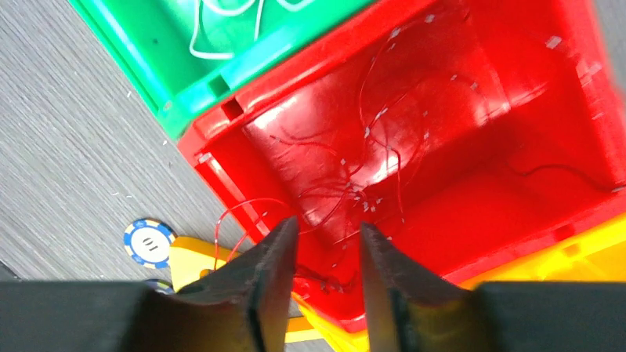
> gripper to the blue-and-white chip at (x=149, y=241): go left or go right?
left
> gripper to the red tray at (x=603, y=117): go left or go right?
right
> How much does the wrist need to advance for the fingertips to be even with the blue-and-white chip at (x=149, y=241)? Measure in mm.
42
